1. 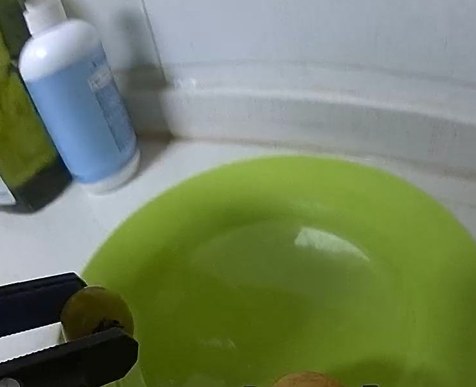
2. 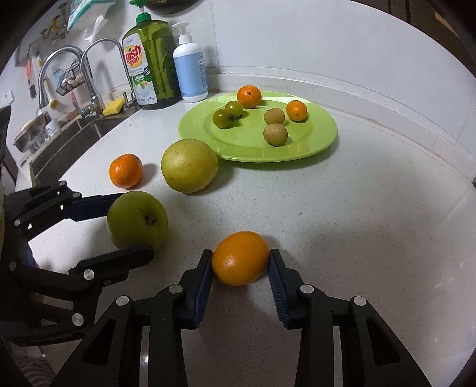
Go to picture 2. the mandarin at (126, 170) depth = 6.5in
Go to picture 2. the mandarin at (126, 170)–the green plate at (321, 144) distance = 8.5in
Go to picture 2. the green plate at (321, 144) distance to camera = 7.3in
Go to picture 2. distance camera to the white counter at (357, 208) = 6.0in
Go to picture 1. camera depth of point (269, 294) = 7.8in
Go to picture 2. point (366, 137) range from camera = 9.1in
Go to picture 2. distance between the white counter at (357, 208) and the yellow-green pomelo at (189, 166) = 6.2in
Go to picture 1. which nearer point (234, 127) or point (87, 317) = point (87, 317)
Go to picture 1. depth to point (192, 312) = 7.9in
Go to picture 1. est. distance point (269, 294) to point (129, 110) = 9.1in
